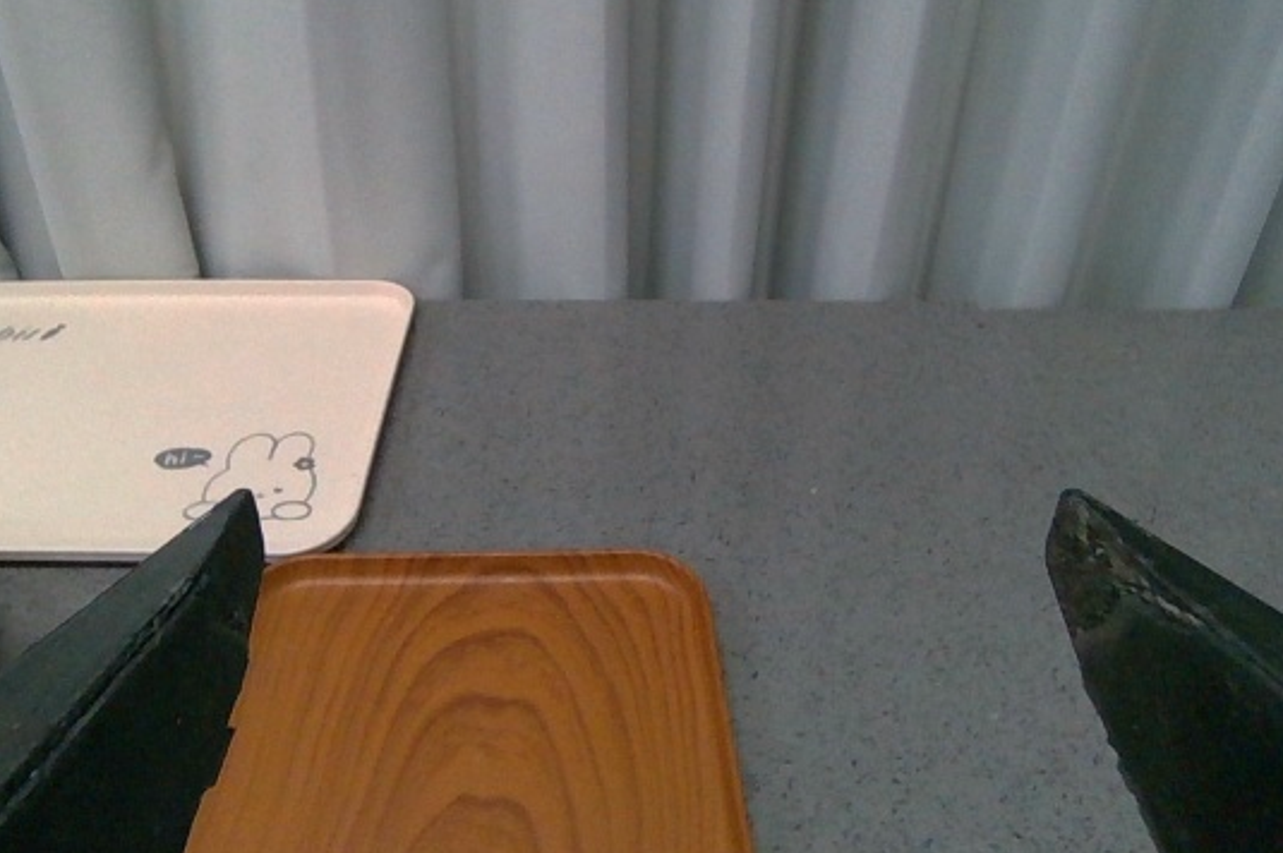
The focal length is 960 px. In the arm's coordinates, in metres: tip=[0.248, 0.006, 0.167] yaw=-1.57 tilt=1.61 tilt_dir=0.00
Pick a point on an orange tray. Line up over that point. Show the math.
Orange tray: at (512, 708)
Going straight down, the gripper lands: below the image
Gap right in the image ≈ -0.036 m
Gap up in the image ≈ 0.198 m
Image right, in the arm's axes = (cos(yaw), sin(yaw)) = (cos(-1.57), sin(-1.57)) = (0.001, -1.000)
Image up, in the arm's axes = (-sin(yaw), cos(yaw)) = (1.000, 0.001)
Move = gap right × image right + gap up × image up = -0.036 × (0.001, -1.000) + 0.198 × (1.000, 0.001) = (0.198, 0.036) m
Goal = tip + move = (0.248, 0.006) + (0.198, 0.036) = (0.446, 0.042) m
Distance to move = √(0.198² + 0.036²) = 0.201 m
Lined up before moving (within 0.02 m)? 0.201 ≥ 0.02, so no
